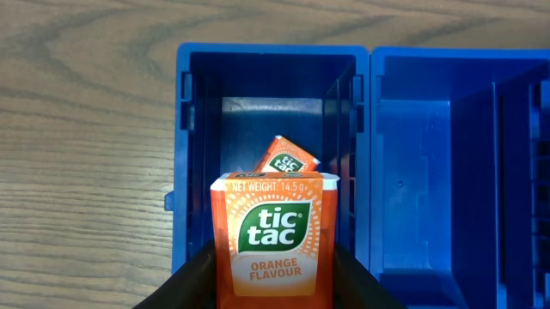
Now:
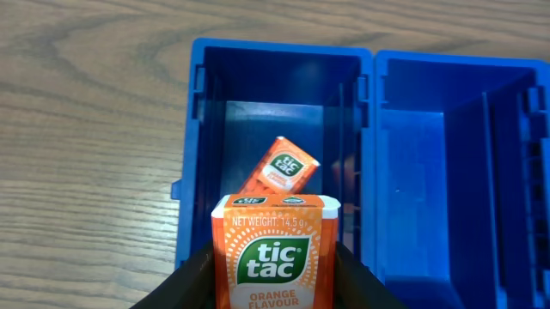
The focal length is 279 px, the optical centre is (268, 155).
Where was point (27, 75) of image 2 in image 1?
[23, 79]
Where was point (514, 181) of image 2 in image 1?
[519, 180]
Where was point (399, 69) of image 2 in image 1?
[397, 64]
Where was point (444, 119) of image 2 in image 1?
[450, 109]
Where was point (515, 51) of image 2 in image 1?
[534, 28]
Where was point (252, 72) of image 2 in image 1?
[243, 72]
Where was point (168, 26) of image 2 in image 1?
[158, 19]
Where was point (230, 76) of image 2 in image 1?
[222, 76]
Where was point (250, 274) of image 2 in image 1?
moved
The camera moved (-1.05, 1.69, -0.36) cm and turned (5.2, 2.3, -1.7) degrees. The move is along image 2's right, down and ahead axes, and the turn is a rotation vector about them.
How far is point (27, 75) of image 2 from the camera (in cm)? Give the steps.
Match in image 1: (23, 79)
Lens distortion: small
Without the rotation = (23, 79) rotated by (-5.2, -2.3, 1.7) degrees = (10, 96)
Shift in y = 96 - 75 = 21 px
Pixels from centre = 96 - 155 = -59 px
Depth = (focal length * move down - pixels from centre * move ahead) / shift = (279 * 1.69 - (-59) * (-0.36)) / 21 = (471.51 - 21.24) / 21 = 450.27 / 21 = 21.4 cm
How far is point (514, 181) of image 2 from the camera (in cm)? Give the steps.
Match in image 1: (519, 180)
Lens distortion: small
Without the rotation = (519, 180) rotated by (-5.2, -2.3, 1.7) degrees = (501, 212)
Shift in y = 212 - 181 = 31 px
Pixels from centre = 212 - 155 = 57 px
Depth = (focal length * move down - pixels from centre * move ahead) / shift = (279 * 1.69 - 57 * (-0.36)) / 31 = (471.51 - (-20.52)) / 31 = 492.03 / 31 = 15.9 cm
